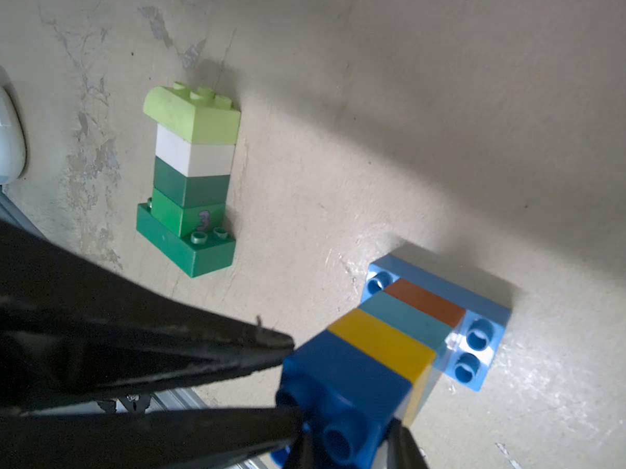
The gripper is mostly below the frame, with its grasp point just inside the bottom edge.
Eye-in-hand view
(1) sideways + vertical offset from gripper axis to the dark blue brick at pixel (x=345, y=379)
Roughly is fine.
Solution: 2 millimeters left; 20 millimeters up.
(2) what's the forward distance to the dark blue brick at pixel (x=345, y=379) from the fingertips along the tool axis
Roughly is fine.
Solution: 6 millimeters.
